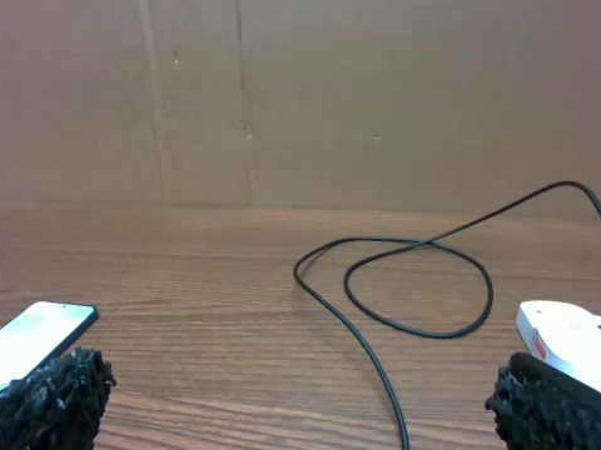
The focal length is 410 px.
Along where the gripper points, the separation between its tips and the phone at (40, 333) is 22 centimeters.
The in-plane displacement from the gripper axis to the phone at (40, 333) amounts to 25 centimeters left and 18 centimeters down.
